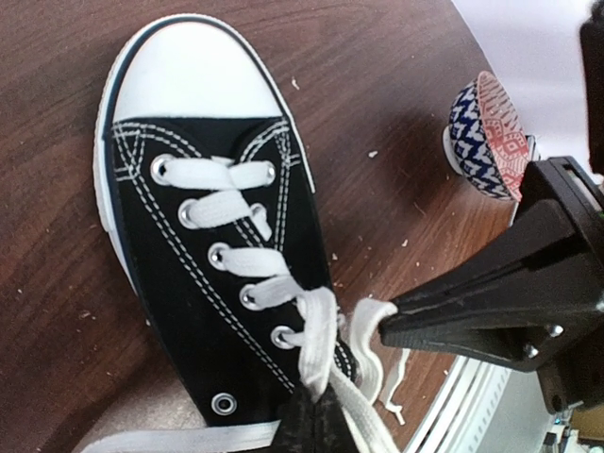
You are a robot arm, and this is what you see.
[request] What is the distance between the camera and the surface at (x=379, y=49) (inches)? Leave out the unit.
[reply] 8.9
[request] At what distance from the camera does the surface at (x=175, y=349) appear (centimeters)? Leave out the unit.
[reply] 9.6
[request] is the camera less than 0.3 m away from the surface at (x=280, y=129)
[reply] yep
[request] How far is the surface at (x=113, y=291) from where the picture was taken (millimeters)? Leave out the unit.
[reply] 111
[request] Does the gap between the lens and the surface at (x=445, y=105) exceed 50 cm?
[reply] nope
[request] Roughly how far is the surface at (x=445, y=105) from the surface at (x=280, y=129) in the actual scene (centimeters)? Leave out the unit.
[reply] 22.5
